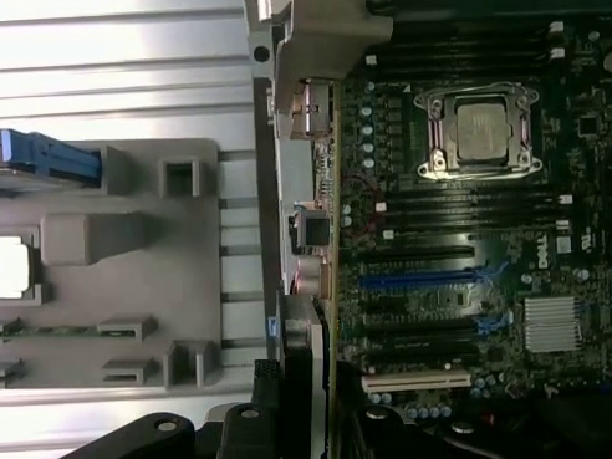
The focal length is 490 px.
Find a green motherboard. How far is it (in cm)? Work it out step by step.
Location: (491, 157)
Opposite edges: (486, 28), (501, 400)
Size in pixels = sqrt((501 - 486)**2 + (400 - 28)**2) = 372 px
Real size ~ 30.4 cm
Distance = focal length * real size / size in pixels = 490 * 30.4 / 372 = 40.0 cm
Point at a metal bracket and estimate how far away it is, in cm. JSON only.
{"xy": [331, 24], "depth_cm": 11.2}
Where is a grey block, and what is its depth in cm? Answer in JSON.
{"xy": [154, 291], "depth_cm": 41.5}
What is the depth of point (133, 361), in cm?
40.6
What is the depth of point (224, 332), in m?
0.423
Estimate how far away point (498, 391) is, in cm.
40.4
